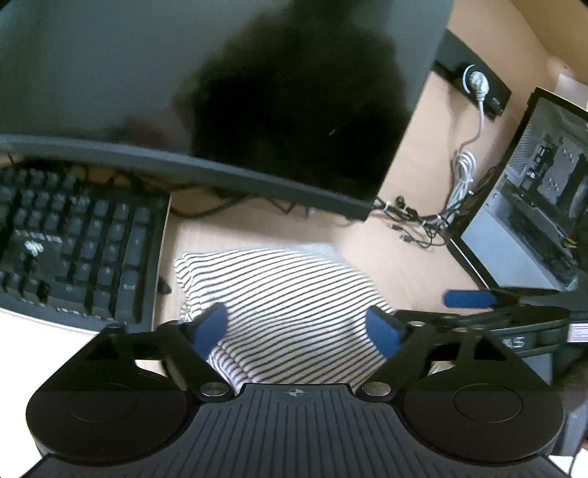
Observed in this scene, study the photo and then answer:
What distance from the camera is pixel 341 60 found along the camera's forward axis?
169mm

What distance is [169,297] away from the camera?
0.209 meters

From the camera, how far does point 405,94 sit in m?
0.193

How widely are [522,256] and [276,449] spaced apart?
0.526 m

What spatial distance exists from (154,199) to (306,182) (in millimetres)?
133

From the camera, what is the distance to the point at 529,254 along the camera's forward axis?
0.355 meters

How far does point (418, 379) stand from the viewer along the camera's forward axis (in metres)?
0.062

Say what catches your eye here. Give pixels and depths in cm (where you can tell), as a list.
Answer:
- shirt (290, 294)
- monitor (221, 92): 16.4 cm
- light wood desk (257, 228): 33.3 cm
- keyboard (81, 250): 15.9 cm

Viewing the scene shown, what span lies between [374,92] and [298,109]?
0.211ft

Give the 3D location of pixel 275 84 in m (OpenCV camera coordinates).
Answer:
(-0.015, -0.113, 0.170)

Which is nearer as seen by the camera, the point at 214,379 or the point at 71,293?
the point at 214,379

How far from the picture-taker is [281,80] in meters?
0.169

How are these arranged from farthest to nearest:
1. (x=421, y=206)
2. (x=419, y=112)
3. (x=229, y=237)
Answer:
(x=421, y=206), (x=419, y=112), (x=229, y=237)

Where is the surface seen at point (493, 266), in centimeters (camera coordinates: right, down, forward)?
(38.0, 4.4, 42.7)

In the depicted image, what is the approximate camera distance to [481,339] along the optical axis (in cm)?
7.4

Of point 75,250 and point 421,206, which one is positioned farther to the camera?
point 421,206

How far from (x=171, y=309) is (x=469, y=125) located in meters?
0.593

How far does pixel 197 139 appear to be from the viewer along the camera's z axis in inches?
7.03
